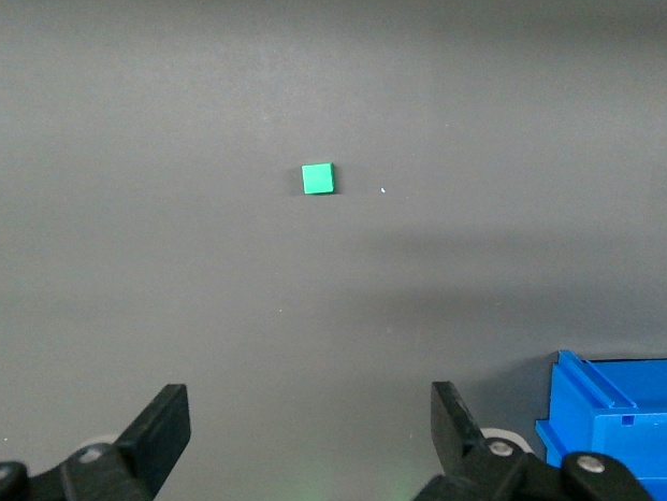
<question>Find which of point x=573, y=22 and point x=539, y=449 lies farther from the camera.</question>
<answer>Point x=539, y=449 is further.</answer>
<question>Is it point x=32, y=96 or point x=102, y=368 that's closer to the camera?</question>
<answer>Point x=32, y=96 is nearer.</answer>
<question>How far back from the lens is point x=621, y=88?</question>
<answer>Approximately 504 millimeters.</answer>
